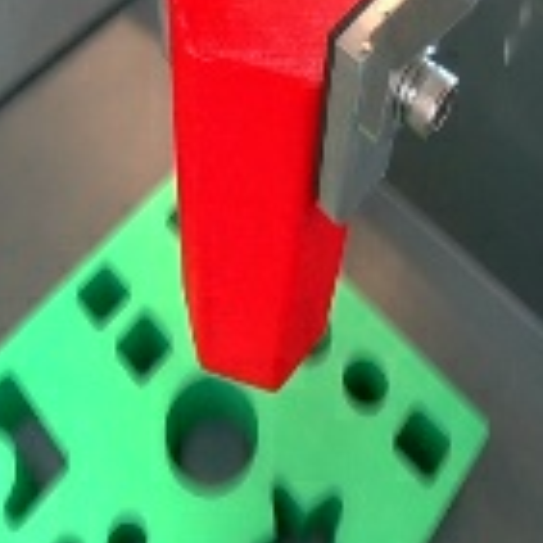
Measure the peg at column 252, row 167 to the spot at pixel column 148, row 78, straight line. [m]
Close to 0.410 m.
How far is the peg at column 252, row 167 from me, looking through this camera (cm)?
13.4 cm from the camera.
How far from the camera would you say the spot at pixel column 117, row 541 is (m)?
Estimated at 0.321 m.
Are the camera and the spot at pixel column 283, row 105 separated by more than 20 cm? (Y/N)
N
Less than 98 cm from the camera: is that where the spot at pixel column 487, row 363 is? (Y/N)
Y
